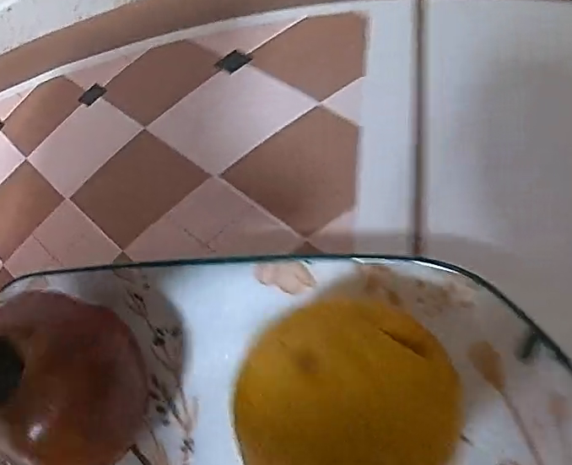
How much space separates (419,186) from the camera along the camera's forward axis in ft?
0.62

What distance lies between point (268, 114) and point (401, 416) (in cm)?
15.0

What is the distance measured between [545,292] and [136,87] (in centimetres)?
21.3

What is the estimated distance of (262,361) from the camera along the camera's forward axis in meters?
0.12

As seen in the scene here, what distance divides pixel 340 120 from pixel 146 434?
0.475ft

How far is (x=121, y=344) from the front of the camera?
0.16 m

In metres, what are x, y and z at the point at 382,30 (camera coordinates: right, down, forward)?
(0.039, -0.092, 0.219)

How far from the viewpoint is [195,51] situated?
25.0 cm

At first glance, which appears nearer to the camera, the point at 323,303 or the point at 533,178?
the point at 323,303

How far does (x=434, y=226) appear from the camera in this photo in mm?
183

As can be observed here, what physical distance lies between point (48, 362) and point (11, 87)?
0.780 feet

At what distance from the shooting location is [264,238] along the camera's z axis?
203mm

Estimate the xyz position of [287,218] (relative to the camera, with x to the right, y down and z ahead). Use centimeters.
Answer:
(0.0, -0.5, 20.2)

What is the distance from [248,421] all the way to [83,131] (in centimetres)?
20.1

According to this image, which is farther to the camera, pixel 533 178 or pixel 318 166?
pixel 318 166

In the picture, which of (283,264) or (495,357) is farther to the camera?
(283,264)

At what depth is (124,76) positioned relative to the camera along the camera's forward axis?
263 millimetres

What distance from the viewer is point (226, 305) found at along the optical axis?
178 mm

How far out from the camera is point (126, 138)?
246 millimetres

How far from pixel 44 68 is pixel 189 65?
11.6 cm

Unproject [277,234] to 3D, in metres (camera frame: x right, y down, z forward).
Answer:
(-0.003, 0.001, 0.202)

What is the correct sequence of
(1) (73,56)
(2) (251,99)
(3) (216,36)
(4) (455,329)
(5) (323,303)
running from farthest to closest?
(1) (73,56)
(3) (216,36)
(2) (251,99)
(4) (455,329)
(5) (323,303)

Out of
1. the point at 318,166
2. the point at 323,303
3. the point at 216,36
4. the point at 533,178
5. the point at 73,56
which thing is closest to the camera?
the point at 323,303
